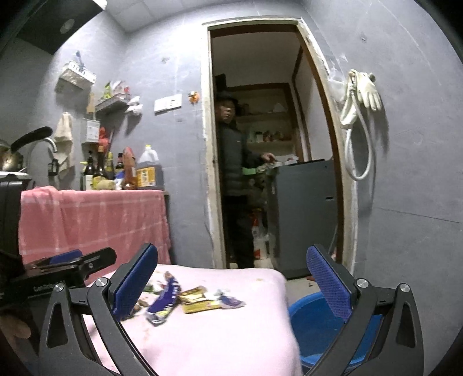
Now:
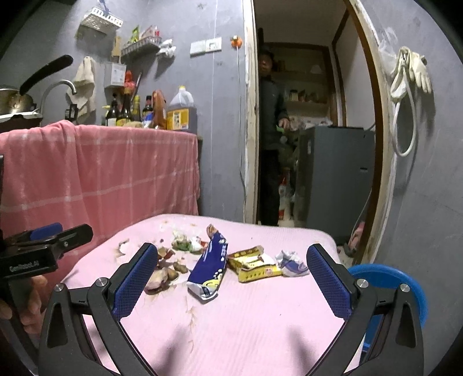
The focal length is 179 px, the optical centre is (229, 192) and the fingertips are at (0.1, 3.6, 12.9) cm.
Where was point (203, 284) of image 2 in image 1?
[156, 313]
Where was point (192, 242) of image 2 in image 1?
[154, 285]
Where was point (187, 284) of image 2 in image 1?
[146, 314]
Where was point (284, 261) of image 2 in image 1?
[221, 297]
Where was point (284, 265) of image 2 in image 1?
[220, 300]
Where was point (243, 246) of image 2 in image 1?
[190, 287]
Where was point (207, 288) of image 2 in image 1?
[158, 316]
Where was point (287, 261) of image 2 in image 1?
[222, 296]
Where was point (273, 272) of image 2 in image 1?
[212, 305]
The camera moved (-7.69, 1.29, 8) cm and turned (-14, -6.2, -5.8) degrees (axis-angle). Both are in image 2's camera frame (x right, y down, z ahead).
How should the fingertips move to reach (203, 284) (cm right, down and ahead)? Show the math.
Same point in image 1: (156, 313)
Lens distortion: too large to triangulate
Depth ≈ 19.6 cm
Right of the camera ≈ -3.1 cm
Down from the camera ≈ 11.3 cm
From the fingertips = (right, down, depth) - fingertips = (-3.1, 11.3, 19.6) - (0.1, 3.6, 12.9) = (-3.2, 7.7, 6.7) cm
Between the fingers? no
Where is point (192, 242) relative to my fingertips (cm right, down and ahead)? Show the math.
Same point in image 1: (154, 285)
Lens distortion: too large to triangulate
Depth ≈ 30.5 cm
Right of the camera ≈ -6.5 cm
Down from the camera ≈ 8.9 cm
From the fingertips = (right, down, depth) - fingertips = (-6.5, 8.9, 30.5) - (0.1, 3.6, 12.9) = (-6.6, 5.3, 17.6) cm
Between the fingers? no
